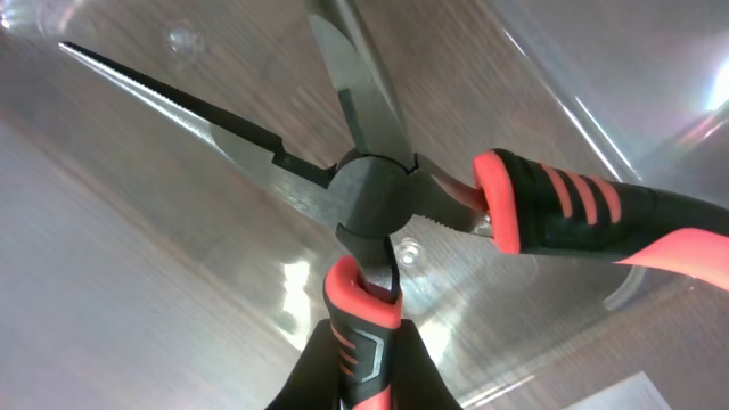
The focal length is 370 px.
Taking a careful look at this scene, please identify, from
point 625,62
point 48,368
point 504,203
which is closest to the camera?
point 504,203

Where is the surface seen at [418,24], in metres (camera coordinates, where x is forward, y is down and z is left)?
(0.124, -0.060, -0.019)

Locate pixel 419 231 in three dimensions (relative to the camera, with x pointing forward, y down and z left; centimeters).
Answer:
(15.4, 1.2, -2.4)

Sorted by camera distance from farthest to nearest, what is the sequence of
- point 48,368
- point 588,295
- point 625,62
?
point 48,368 > point 588,295 > point 625,62

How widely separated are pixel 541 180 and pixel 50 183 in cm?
20.1

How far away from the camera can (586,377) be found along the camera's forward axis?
0.578ft

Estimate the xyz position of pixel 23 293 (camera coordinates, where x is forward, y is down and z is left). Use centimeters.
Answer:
(19.7, 4.8, 18.1)

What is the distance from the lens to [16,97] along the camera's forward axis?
0.151 m

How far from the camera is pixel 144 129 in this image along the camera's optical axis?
151mm

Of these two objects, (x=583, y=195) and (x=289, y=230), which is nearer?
(x=583, y=195)

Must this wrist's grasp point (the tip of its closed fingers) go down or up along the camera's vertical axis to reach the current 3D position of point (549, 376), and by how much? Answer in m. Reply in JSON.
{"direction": "down", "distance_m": 0.049}

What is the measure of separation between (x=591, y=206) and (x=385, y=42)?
0.298ft

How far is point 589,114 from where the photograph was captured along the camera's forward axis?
5.05 inches

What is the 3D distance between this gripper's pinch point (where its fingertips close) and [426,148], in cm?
7.6

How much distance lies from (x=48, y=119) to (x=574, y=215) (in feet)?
0.639

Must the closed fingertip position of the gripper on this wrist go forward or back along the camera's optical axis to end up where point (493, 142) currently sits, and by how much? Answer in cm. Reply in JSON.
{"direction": "forward", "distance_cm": 4.1}

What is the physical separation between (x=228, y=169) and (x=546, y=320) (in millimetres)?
154

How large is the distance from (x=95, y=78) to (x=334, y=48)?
0.433 ft

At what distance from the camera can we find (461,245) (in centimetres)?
15.4

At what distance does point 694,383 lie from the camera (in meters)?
0.171

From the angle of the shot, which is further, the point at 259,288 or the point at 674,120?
the point at 259,288

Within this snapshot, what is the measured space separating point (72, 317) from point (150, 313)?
0.160 ft

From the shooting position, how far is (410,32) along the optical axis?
12.5cm

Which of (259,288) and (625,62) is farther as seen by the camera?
(259,288)

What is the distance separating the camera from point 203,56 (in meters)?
0.136

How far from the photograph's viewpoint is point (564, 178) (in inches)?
2.58

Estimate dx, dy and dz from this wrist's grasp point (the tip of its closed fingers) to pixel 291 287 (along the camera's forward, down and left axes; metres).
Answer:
(0.079, 0.005, 0.033)
